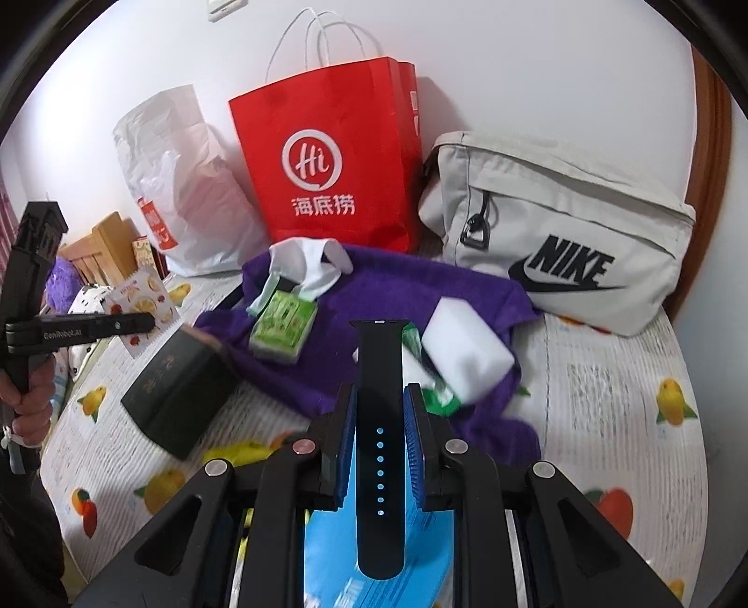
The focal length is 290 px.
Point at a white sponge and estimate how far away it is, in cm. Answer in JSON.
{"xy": [466, 351], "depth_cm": 21.0}
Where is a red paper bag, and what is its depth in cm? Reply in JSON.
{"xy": [331, 140], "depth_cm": 29.1}
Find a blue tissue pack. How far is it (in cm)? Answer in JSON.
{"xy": [429, 558], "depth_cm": 11.1}
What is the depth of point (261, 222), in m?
0.433
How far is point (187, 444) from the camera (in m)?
0.216
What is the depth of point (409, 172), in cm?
32.2
